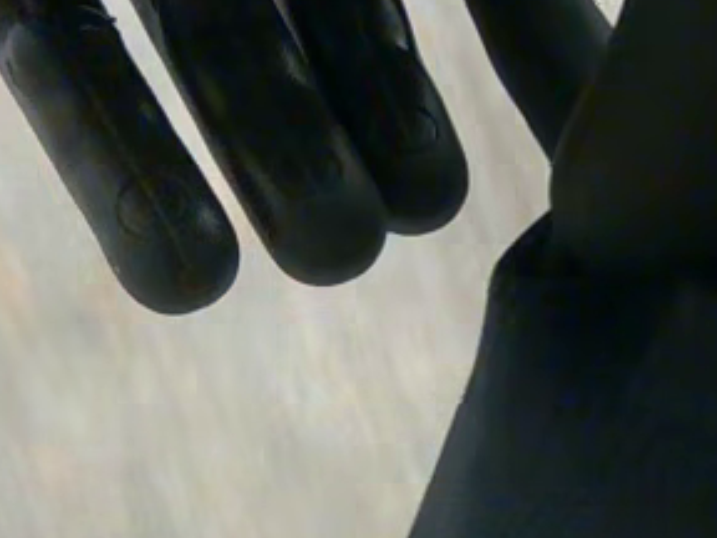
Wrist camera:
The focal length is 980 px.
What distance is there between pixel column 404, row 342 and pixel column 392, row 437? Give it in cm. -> Close to 6.2 cm.
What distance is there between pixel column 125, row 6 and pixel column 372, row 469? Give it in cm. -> Close to 33.1 cm.
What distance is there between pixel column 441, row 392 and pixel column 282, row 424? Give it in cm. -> Close to 10.5 cm.
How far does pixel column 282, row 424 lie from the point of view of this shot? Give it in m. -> 0.624 m or so.
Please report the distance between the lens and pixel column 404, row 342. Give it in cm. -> 63.6 cm from the camera.
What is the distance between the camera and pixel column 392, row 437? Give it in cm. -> The camera is 63.0 cm from pixel column 392, row 437.
